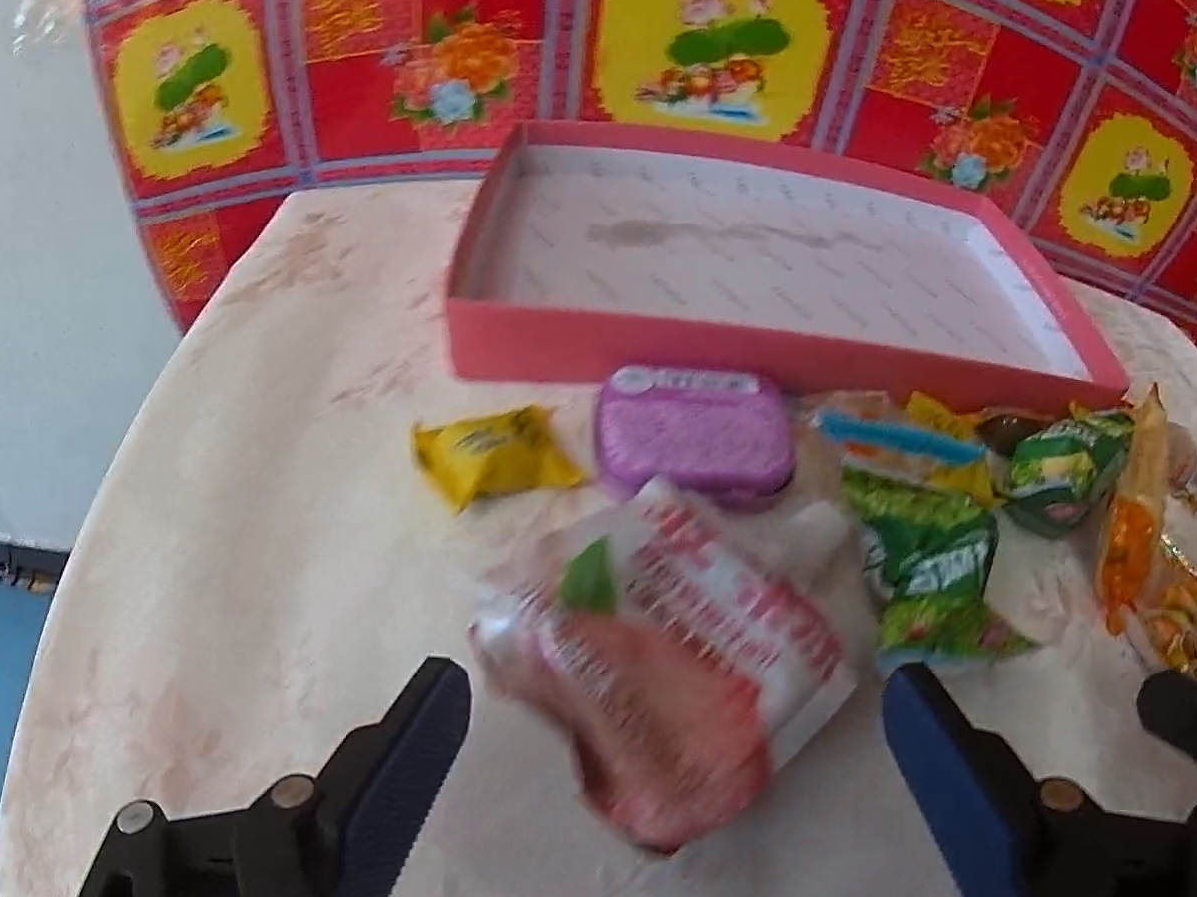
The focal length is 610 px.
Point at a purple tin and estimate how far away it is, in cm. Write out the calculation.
Pixel: (694, 435)
Endpoints: (593, 428), (797, 445)
Apparent size = √((797 - 593)² + (445 - 428)²) = 205 px
Actual size ≈ 5.9 cm
Distance = focal length × actual size / apparent size = 610 × 5.9 / 205 = 17.6 cm
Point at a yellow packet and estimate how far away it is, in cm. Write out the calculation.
Pixel: (494, 455)
Endpoints: (489, 415), (507, 495)
Apparent size = √((507 - 489)² + (495 - 415)²) = 82 px
Actual size ≈ 2.2 cm
Distance = focal length × actual size / apparent size = 610 × 2.2 / 82 = 16.4 cm
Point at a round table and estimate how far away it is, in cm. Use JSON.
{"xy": [230, 580], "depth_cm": 13.7}
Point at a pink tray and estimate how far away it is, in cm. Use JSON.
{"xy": [779, 340], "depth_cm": 18.5}
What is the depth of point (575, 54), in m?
0.24
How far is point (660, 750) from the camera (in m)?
0.11
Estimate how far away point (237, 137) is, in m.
0.23
